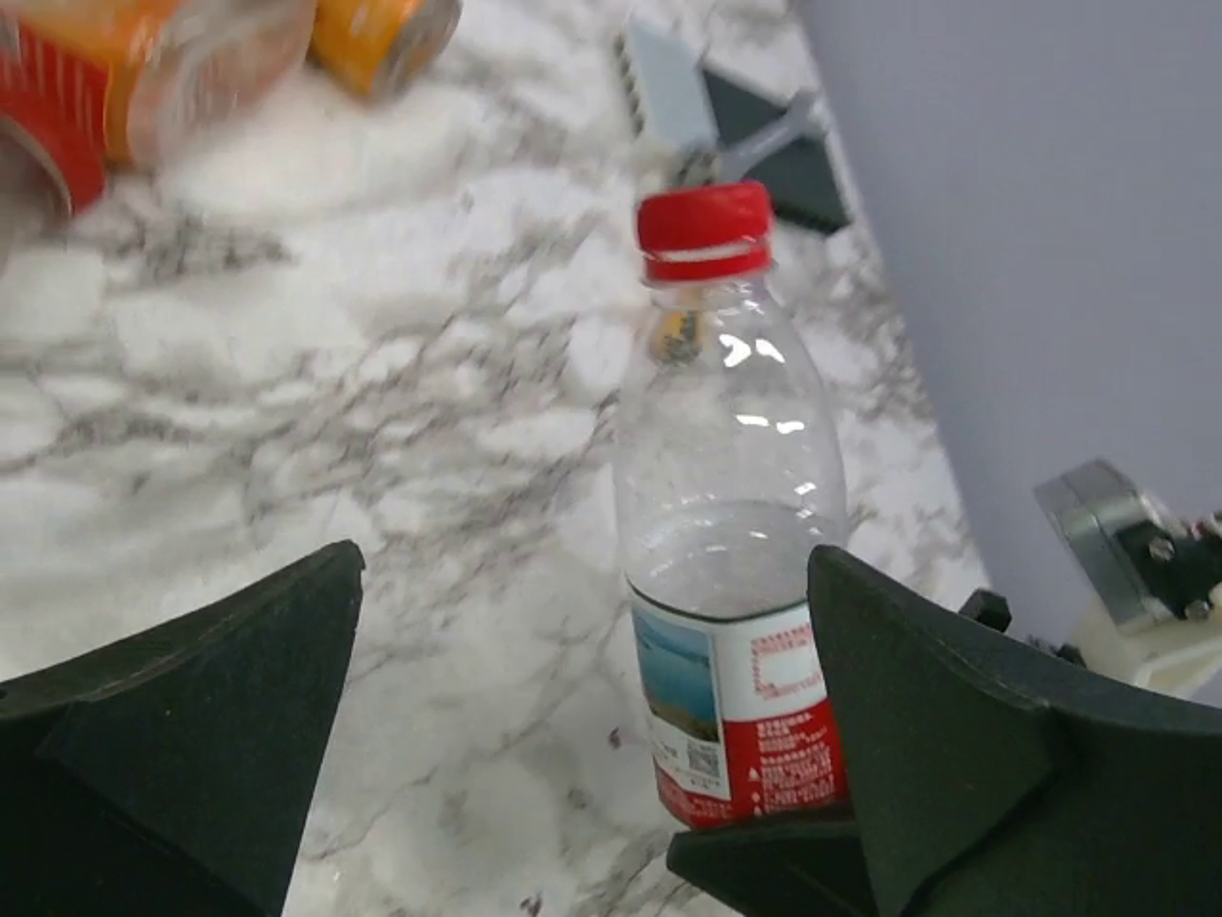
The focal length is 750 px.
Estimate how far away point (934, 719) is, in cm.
9.1
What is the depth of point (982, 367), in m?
0.683
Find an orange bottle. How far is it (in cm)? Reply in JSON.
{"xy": [375, 42], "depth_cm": 32.2}
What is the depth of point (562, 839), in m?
0.320
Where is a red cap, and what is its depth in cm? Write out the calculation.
Location: (701, 234)
Edges: (640, 240), (769, 226)
Span in pixels = √((769 - 640)² + (240 - 226)²) = 130 px
Physical span ≈ 3.1 cm
Distance = focal length × physical span / span in pixels = 750 × 3.1 / 130 = 17.9 cm
